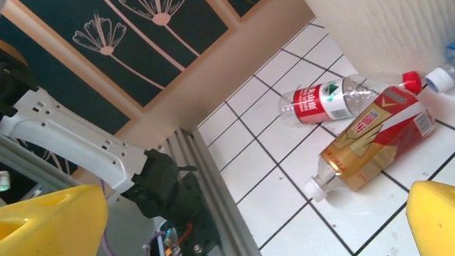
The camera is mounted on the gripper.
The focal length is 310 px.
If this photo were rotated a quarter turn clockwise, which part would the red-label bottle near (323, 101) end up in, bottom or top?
Bottom
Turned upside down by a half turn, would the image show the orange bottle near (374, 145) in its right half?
No
